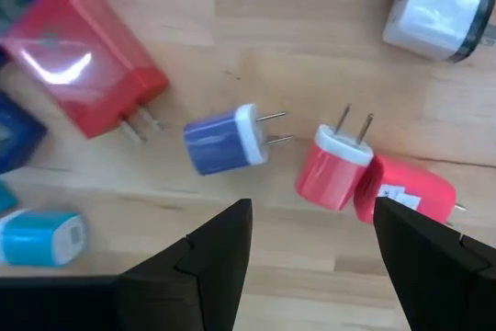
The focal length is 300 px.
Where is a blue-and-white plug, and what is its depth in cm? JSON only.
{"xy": [222, 139], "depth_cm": 14.3}
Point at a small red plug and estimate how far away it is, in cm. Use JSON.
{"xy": [333, 169], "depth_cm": 14.8}
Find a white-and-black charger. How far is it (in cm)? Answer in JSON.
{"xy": [431, 24], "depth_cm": 12.4}
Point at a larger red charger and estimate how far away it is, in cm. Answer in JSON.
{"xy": [76, 70], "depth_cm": 13.6}
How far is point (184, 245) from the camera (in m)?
0.071
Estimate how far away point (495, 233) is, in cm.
18.7
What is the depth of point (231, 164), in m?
0.148
